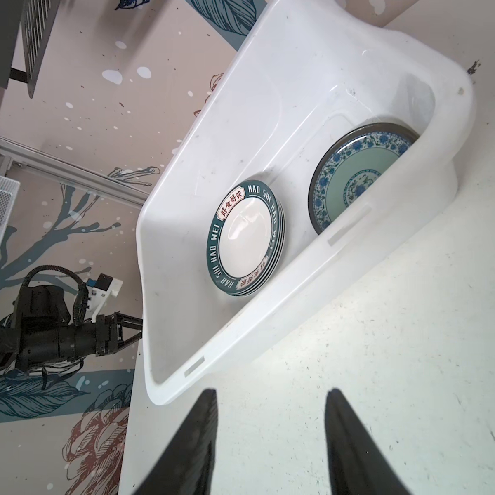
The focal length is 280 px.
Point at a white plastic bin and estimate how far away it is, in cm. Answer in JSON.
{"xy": [322, 74], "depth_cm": 41.0}
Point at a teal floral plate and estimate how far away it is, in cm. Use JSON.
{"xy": [364, 153], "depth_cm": 35.6}
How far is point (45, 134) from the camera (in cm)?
63.1
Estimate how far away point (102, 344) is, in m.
0.50
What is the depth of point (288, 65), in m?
0.39
